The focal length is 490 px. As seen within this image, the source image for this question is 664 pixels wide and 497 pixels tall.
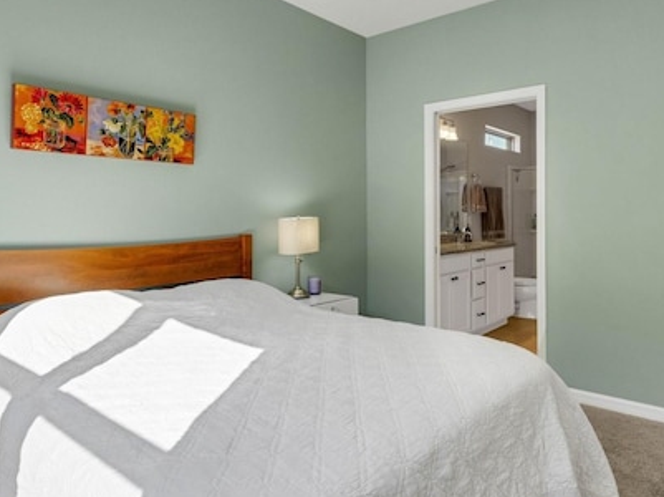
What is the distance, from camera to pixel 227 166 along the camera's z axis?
3.12 metres

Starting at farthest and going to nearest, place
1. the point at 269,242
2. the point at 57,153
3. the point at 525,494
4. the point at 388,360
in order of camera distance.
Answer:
the point at 269,242, the point at 57,153, the point at 388,360, the point at 525,494

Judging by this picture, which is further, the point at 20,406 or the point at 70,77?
the point at 70,77

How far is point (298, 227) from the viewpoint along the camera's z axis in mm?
3293

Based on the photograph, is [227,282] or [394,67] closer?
[227,282]

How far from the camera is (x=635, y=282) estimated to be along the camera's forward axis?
2.84 metres

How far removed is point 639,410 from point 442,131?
305 centimetres

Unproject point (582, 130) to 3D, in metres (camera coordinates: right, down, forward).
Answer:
(1.60, -0.76, 2.98)

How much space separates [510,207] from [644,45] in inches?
140

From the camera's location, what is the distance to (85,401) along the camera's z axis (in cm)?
151

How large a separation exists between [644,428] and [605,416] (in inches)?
8.5

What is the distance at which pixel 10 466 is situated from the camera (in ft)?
4.85

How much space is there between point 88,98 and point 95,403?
160 centimetres

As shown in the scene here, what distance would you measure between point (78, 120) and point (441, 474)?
2238mm

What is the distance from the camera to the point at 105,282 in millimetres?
2515

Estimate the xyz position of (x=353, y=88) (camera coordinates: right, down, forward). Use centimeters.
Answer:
(19, -134, 399)

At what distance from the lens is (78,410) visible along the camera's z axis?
4.81 ft

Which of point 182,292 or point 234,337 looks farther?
point 182,292

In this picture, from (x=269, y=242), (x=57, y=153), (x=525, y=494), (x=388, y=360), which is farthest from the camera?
(x=269, y=242)

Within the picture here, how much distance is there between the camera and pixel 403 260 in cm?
398

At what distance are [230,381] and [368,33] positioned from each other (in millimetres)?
3317

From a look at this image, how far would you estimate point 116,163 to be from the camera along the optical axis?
2.61 metres

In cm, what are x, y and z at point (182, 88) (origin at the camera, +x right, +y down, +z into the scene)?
(-86, -94, 286)
